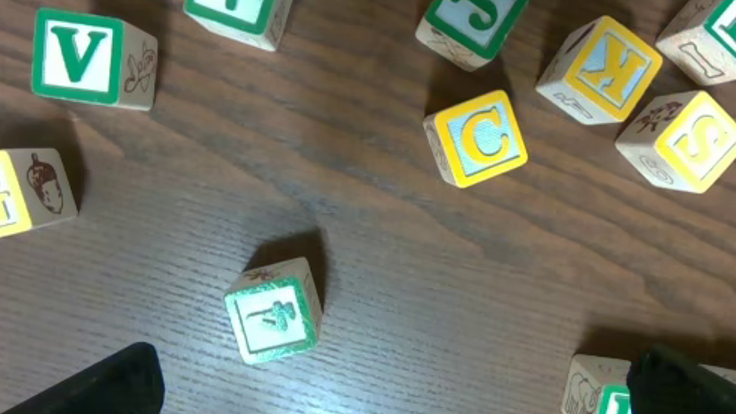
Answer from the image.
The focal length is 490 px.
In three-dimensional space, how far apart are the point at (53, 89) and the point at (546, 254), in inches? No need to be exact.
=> Measured in 3D, the distance from the point at (53, 89) to the point at (546, 254) is 8 in.
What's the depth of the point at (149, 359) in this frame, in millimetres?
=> Measured from the camera, the point at (149, 359) is 93 mm away.
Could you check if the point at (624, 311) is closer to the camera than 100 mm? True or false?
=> False.
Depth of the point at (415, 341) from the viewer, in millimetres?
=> The distance from the camera to the point at (415, 341) is 224 mm.
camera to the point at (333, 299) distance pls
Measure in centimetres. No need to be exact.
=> The depth of the point at (333, 299) is 22 cm.
